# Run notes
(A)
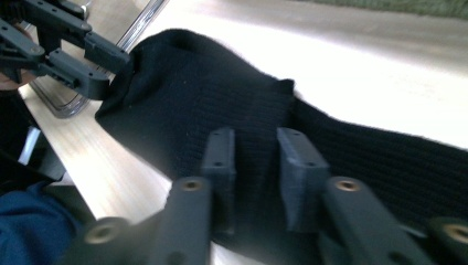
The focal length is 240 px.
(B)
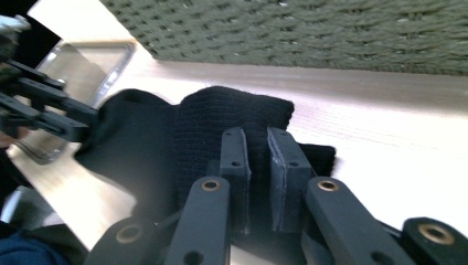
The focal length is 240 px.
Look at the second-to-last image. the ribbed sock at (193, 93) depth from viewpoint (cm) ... 16
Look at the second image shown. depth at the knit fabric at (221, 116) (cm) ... 13
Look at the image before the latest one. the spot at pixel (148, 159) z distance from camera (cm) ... 16
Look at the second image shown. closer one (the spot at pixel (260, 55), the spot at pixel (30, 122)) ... spot at pixel (260, 55)
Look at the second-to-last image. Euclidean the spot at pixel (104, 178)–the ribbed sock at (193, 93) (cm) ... 9
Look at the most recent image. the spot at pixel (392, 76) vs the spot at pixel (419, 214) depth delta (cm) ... 4
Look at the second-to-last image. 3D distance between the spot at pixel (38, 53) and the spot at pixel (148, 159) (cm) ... 10
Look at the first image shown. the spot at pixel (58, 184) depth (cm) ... 30
